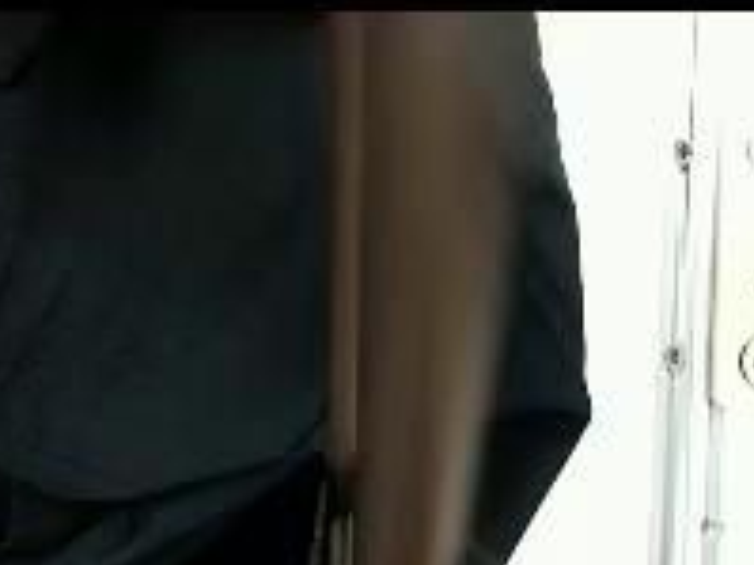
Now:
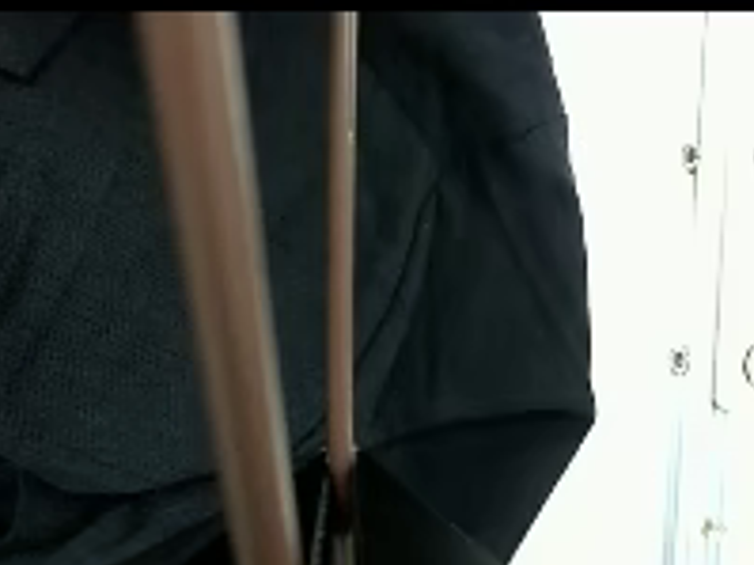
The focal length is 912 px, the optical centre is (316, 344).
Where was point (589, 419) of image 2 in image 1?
[585, 418]
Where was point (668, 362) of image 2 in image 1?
[665, 358]
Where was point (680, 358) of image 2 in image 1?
[676, 354]
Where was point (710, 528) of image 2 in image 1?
[708, 526]
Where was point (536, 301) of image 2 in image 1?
[529, 301]
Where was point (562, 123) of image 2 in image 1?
[551, 119]
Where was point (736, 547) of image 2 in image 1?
[735, 544]
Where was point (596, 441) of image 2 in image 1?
[592, 440]
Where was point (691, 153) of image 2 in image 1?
[683, 149]
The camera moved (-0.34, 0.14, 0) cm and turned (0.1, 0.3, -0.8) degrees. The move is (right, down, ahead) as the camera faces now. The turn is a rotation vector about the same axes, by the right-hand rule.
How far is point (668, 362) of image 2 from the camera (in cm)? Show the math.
Same point in image 1: (665, 358)
Lens distortion: small
Corrected for the turn = (665, 358) rotated by (-0.1, -0.3, 0.8) degrees = (659, 364)
Shift in x = 659 - 668 = -9 px, too small to triangulate
Depth by eye: about 30.3 cm
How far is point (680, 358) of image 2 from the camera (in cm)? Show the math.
Same point in image 1: (676, 354)
Lens distortion: small
Corrected for the turn = (676, 354) rotated by (-0.1, -0.3, 0.8) degrees = (670, 361)
Shift in x = 670 - 680 = -10 px
Pixels from centre = 670 - 316 = 354 px
Depth = (focal length * move right - pixels from centre * move ahead) / shift = (912 * (-0.34) - 354 * 0) / (-10) = (-310.08 - 0) / (-10) = -310.08 / (-10) = 31.0 cm
